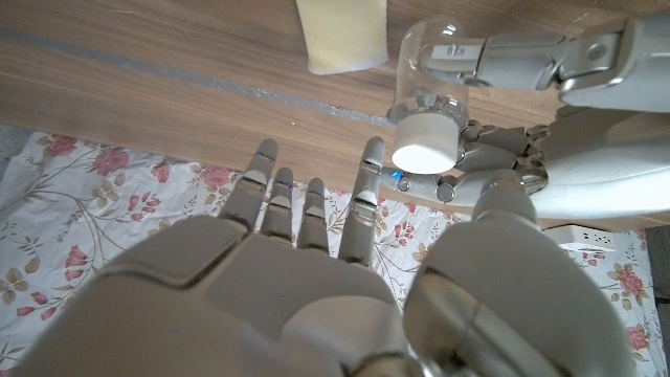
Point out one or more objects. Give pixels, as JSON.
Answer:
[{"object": "white cap", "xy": [428, 143]}, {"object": "medicine bottle", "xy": [429, 78]}]

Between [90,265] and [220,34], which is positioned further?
[90,265]

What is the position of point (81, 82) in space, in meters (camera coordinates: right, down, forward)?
(-0.356, -0.146, 0.321)

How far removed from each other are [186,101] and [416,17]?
0.31 metres

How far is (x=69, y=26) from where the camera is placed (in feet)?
0.81

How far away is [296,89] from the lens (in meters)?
0.29

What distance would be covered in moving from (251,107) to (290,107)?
0.06m

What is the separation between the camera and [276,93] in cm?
30.1

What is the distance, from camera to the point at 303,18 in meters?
0.19

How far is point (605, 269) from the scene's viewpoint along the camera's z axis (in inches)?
25.92

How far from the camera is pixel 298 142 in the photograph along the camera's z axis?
1.308 ft

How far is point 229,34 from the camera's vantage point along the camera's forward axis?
23.5 cm

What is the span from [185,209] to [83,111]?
0.707ft

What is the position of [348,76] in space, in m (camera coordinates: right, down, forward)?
(0.010, -0.127, 0.267)

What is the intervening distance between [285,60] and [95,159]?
1.663ft

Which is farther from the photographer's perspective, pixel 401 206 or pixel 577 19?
pixel 401 206

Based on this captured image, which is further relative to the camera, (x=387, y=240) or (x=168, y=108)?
(x=387, y=240)

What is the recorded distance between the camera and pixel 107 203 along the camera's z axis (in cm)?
46.7
